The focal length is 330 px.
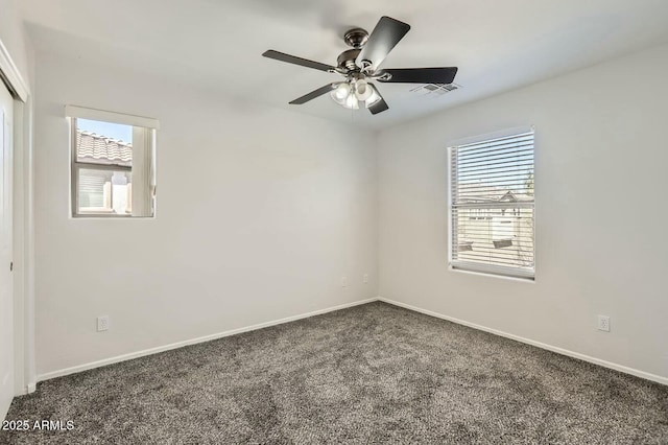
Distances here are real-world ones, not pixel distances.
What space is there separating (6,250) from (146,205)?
112 centimetres

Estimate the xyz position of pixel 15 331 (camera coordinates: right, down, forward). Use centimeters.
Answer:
(-221, 75, 227)

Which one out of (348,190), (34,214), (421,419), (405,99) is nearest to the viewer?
(421,419)

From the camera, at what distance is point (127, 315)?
115 inches

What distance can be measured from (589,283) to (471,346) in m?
1.16

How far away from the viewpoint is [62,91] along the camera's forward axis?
2.63m

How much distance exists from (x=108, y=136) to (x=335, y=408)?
2.95 m

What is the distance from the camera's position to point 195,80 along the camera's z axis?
307cm

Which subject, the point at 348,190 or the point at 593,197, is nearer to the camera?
the point at 593,197

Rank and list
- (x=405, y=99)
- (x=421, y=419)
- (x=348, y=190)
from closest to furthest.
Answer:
(x=421, y=419)
(x=405, y=99)
(x=348, y=190)

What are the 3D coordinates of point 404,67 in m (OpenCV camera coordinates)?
(0.60, -1.32, 2.81)

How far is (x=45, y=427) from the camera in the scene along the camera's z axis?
6.47ft

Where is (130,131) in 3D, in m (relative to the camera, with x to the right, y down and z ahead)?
(-1.88, -0.85, 3.04)

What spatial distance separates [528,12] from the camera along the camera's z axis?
2.07 metres

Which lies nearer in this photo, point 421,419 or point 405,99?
point 421,419

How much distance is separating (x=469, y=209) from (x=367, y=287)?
1840 mm

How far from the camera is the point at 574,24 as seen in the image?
7.18 ft

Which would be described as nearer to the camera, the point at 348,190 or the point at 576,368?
the point at 576,368

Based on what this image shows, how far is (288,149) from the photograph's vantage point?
13.0 feet

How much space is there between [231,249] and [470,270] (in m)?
2.72

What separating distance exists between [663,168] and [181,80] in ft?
13.3

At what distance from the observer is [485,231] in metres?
3.66

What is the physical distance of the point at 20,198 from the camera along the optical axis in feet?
7.48
